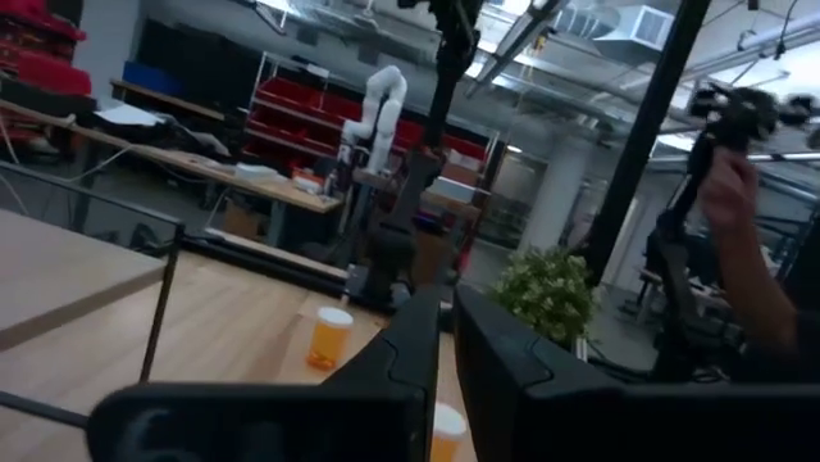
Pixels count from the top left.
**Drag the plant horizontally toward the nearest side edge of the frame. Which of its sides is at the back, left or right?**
left

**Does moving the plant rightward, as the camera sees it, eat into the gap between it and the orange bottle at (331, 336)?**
no

